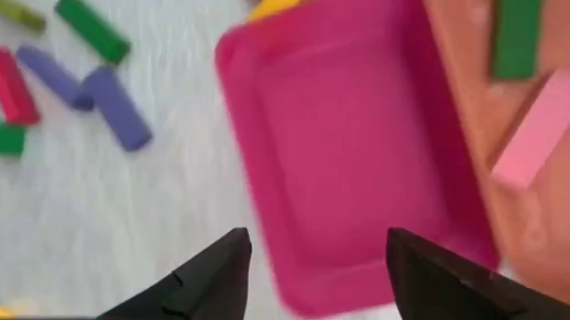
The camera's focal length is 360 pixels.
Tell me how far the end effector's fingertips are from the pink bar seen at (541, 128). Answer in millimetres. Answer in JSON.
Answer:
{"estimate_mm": 202}
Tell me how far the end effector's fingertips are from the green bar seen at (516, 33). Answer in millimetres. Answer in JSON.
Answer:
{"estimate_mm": 221}
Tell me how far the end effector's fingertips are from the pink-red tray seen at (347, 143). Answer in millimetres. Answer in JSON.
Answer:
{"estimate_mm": 177}
